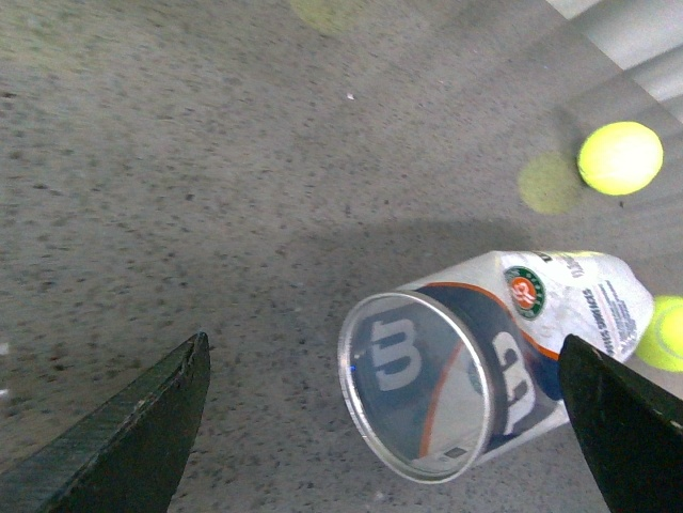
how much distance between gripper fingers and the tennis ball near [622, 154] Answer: 389 mm.
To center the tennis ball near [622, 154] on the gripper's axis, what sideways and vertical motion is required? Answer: Right 245 mm and down 36 mm.
